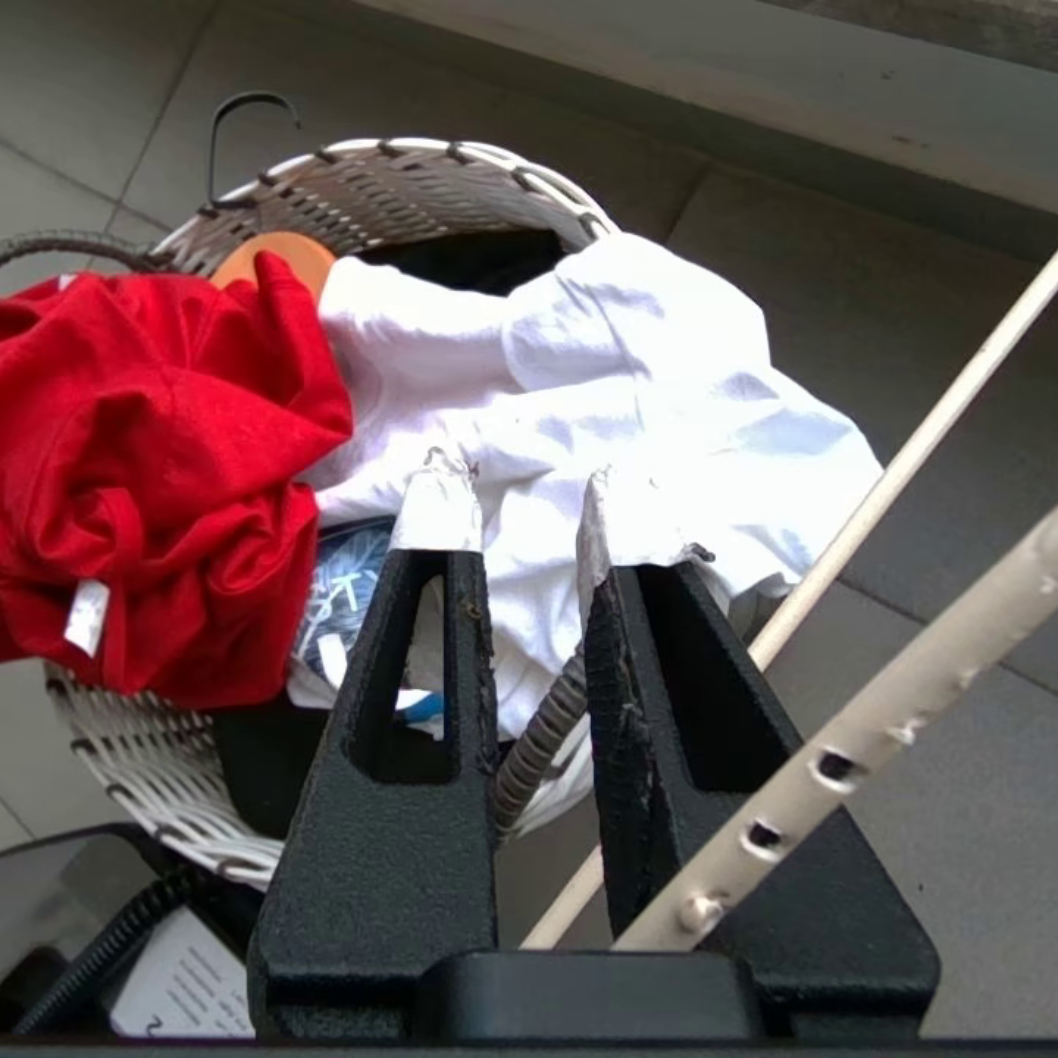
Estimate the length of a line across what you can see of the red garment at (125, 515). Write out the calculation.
Actual size ≈ 17.8 cm
Opposite edges: (100, 276), (144, 690)
Apparent size = √((144 - 100)² + (690 - 276)²) = 416 px
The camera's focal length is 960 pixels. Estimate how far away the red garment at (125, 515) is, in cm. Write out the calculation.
Distance from the camera = focal length × actual size / apparent size = 960 × 17.8 / 416 = 41.1 cm
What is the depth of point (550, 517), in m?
0.340
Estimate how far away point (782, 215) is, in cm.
68.7
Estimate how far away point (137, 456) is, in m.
0.378
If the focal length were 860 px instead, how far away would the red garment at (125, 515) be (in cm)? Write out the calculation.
Distance from the camera = focal length × actual size / apparent size = 860 × 17.8 / 416 = 36.8 cm
